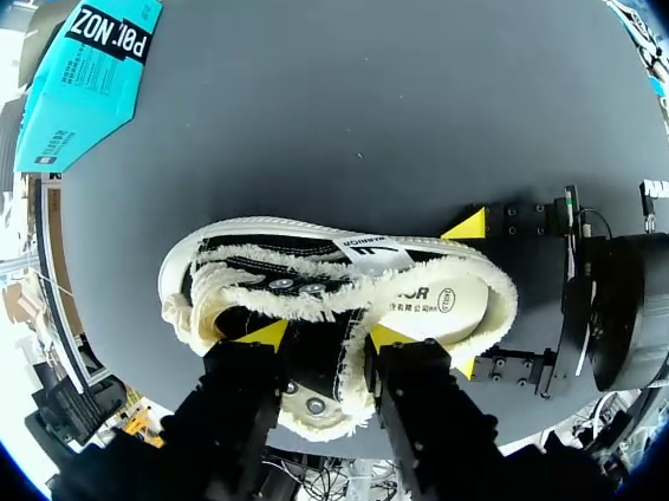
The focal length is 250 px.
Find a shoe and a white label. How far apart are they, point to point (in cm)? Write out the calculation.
Shoe: pixel (274, 272), depth ≈ 12.7 cm
White label: pixel (375, 254), depth ≈ 12.7 cm
Offset across the image ≈ 5.3 cm
Depth offset = 12.7 - 12.7 = 0.0 cm
Distance = √(offset across the image² + depth offset²) = √(5.3² + 0.0²) = 5.3 cm
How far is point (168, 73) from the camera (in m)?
0.213
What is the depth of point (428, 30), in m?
0.152
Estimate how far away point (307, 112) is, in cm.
18.3
